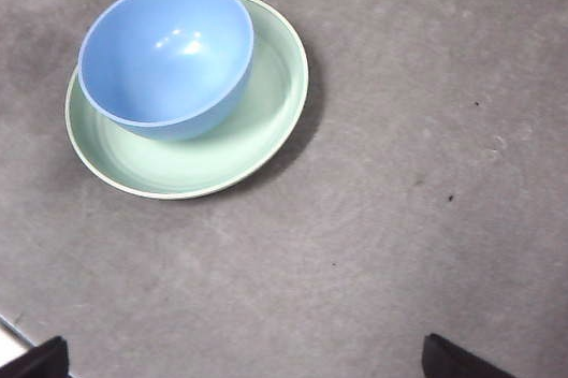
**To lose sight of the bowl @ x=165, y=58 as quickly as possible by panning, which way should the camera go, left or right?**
right

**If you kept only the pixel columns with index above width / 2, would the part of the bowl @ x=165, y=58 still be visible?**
no

